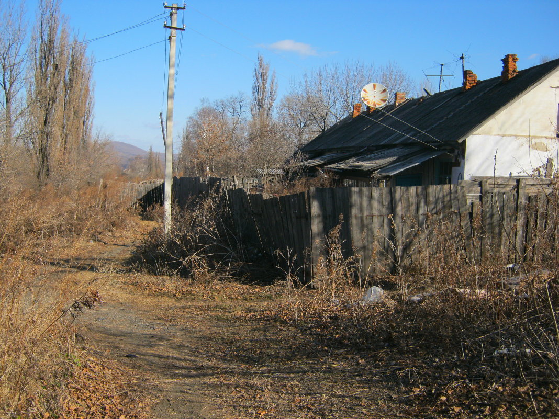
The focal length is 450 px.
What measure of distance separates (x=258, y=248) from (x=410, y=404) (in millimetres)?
5909

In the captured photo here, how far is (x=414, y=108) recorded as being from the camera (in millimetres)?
19750

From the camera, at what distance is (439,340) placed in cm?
401

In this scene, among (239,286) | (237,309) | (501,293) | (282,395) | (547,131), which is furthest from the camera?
(547,131)

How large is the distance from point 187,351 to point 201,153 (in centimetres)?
3104

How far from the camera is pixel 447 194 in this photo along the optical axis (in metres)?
7.50

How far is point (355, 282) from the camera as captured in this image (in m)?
6.89

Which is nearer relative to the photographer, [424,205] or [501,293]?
[501,293]

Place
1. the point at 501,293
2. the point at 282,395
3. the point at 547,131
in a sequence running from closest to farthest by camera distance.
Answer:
the point at 282,395, the point at 501,293, the point at 547,131

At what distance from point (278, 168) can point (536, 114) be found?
907 centimetres

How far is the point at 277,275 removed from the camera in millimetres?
7996

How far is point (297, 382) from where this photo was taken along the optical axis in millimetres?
3717

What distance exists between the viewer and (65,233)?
36.3 ft

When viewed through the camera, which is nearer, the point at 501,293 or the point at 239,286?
the point at 501,293

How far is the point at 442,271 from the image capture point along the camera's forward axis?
474 cm

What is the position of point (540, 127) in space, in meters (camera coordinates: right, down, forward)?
(8.12, -2.54, 14.12)

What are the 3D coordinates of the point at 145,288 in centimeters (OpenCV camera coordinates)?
(-239, 141, 809)

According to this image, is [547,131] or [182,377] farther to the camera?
[547,131]

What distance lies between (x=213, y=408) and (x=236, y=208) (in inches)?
261

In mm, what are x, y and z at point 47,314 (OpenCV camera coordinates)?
(-1904, 858, 3727)

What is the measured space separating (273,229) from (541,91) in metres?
10.6

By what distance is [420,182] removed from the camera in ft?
50.1

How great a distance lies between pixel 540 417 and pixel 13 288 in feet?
12.8
